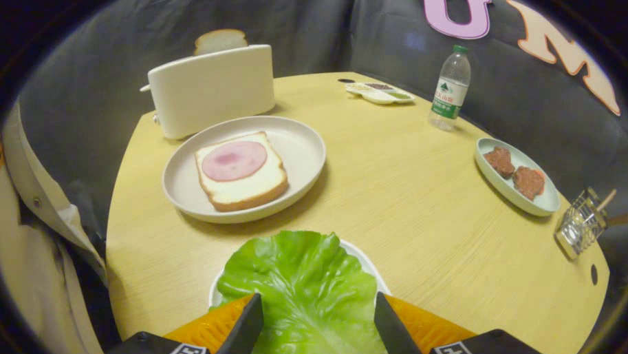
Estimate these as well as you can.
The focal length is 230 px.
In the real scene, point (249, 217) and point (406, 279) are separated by 163 mm, point to point.
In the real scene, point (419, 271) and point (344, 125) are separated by 313 mm, point to point.
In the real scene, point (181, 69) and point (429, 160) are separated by 430 mm, point to point.
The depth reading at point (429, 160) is 328 mm.
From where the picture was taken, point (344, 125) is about 405 mm away.
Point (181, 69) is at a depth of 274 mm.
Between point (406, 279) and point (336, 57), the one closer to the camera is point (406, 279).
